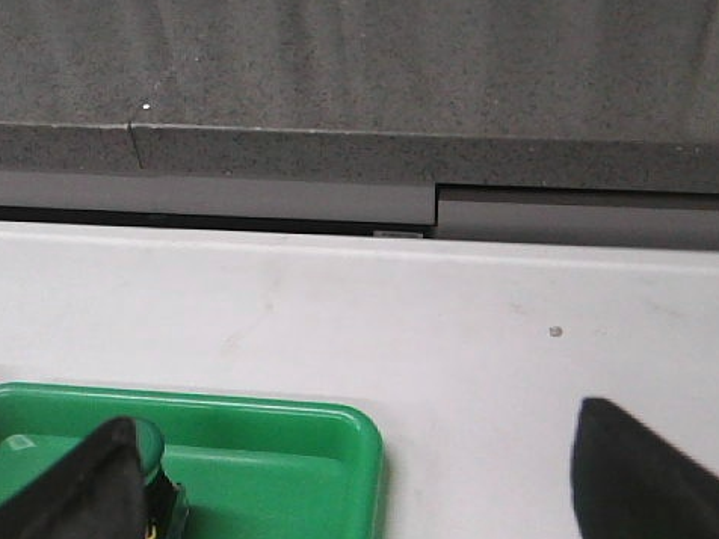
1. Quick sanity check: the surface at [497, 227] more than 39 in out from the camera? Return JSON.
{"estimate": false}
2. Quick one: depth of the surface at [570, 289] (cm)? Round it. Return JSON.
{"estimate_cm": 54}
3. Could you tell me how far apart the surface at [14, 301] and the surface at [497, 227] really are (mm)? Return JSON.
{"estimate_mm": 368}
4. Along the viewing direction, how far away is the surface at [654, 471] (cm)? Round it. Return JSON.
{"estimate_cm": 9}
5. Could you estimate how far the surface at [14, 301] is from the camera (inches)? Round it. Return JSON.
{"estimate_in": 22}
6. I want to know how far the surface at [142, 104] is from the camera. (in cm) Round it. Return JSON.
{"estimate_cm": 57}
